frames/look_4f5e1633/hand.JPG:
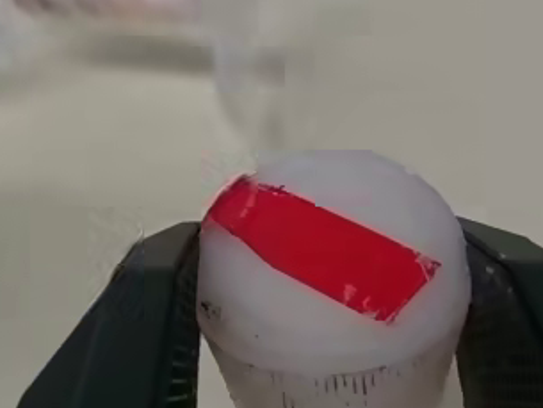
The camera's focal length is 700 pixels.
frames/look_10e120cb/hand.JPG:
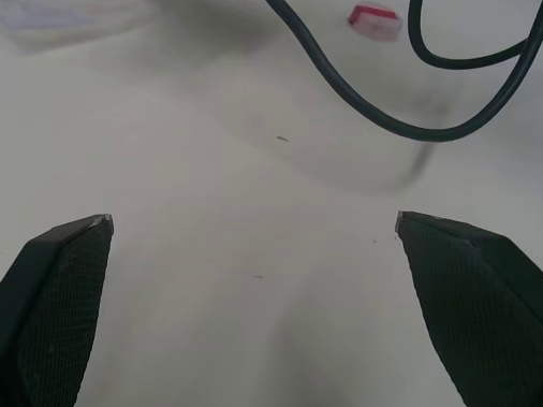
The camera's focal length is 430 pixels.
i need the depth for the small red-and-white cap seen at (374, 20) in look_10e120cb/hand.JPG Roughly 30.2 cm
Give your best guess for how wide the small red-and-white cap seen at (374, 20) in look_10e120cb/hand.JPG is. Roughly 3.9 cm
